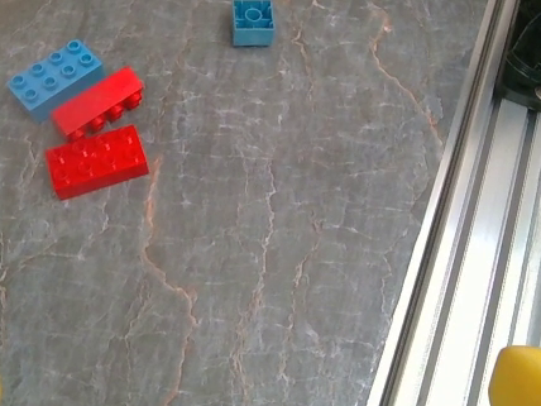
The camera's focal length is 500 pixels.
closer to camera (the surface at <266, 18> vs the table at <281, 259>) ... The table at <281, 259>.
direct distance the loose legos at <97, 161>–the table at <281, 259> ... 14.1 centimetres.
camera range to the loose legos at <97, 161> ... 32.9 centimetres.
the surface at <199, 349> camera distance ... 31.0 centimetres.
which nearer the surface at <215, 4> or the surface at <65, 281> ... The surface at <65, 281>.
